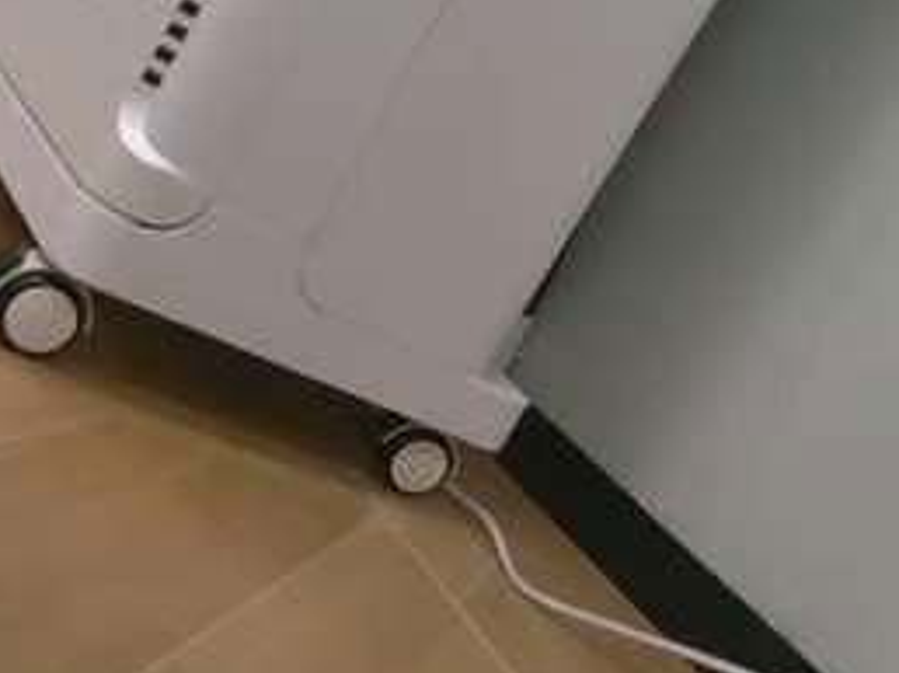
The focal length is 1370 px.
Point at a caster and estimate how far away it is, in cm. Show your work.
Position in the image: (36, 305)
Edges: (3, 256), (65, 348)
Size in the image = sqrt((65 - 3)^2 + (348 - 256)^2) = 111 px
Real size ≈ 6.0 cm
Depth = focal length * real size / size in the image = 1370 * 6.0 / 111 = 74.1 cm
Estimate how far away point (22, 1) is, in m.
0.926
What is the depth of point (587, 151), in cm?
84.5
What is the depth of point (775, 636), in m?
0.913
